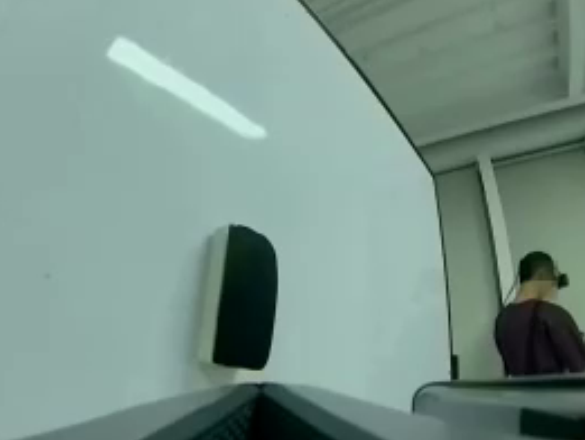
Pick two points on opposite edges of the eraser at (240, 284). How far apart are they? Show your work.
Actual size ~ 10.7 cm
Endpoints: (231, 369), (247, 226)
Size in pixels = sqrt((247 - 231)**2 + (369 - 226)**2) = 144 px
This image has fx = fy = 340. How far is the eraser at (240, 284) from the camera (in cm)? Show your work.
Distance = focal length * actual size / size in pixels = 340 * 10.7 / 144 = 25.3 cm
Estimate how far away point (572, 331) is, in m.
1.147
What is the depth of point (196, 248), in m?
0.258
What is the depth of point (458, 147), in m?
2.216
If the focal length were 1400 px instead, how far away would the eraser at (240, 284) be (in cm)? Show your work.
Distance = focal length * actual size / size in pixels = 1400 * 10.7 / 144 = 104.0 cm
